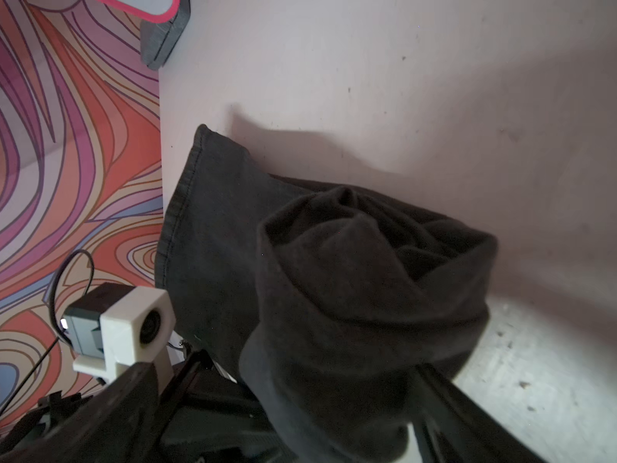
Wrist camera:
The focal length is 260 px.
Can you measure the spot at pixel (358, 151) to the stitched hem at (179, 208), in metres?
Around 0.181 metres, point to point.
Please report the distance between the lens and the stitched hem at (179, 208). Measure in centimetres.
Maybe 25.0 centimetres.
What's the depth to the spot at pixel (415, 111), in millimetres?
Around 142 millimetres.
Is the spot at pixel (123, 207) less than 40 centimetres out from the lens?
No.
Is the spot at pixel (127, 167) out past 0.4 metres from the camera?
Yes.
